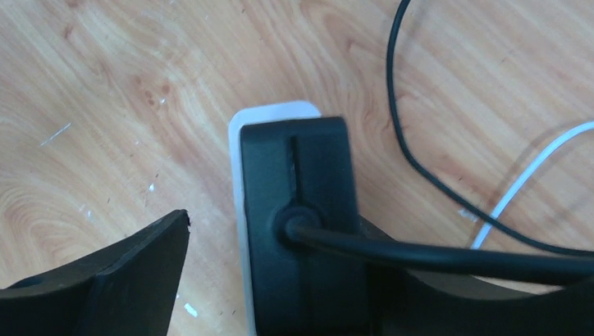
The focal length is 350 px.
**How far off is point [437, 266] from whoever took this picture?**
6.2 centimeters.

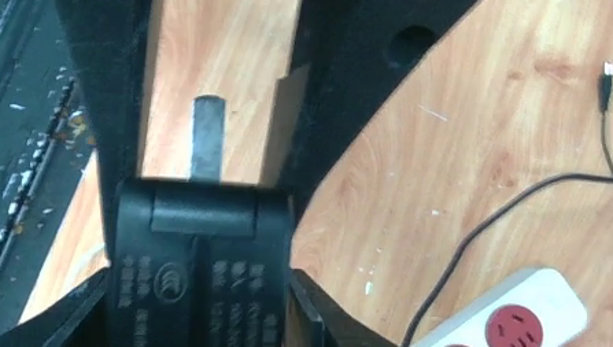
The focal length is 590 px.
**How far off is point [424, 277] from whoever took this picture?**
41.6 centimeters.

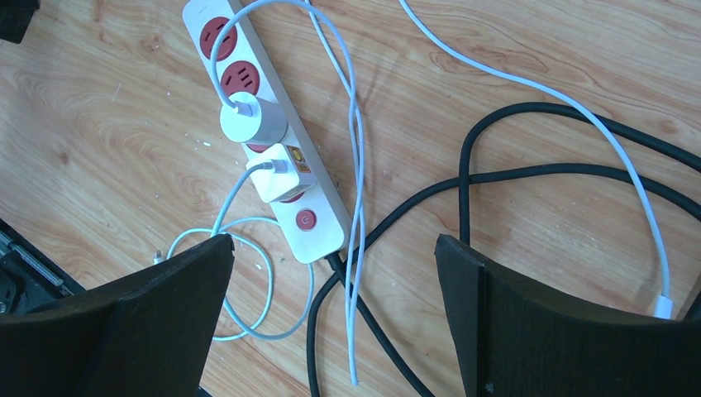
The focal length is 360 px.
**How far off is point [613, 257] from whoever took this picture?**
23.2 centimeters.

